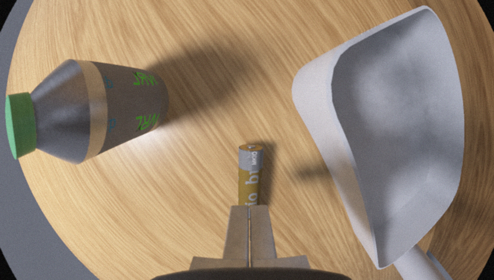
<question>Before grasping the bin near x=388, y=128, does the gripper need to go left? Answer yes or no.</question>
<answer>no</answer>
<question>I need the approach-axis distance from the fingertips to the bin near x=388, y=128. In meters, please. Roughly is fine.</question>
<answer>0.05 m</answer>
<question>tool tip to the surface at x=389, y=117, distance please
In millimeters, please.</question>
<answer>174 mm</answer>
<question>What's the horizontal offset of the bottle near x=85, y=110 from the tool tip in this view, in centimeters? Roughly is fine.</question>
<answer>left by 8 cm</answer>
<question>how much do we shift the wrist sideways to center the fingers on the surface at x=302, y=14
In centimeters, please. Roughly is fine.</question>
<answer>right by 5 cm</answer>
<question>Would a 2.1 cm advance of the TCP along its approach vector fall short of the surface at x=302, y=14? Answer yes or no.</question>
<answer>yes</answer>
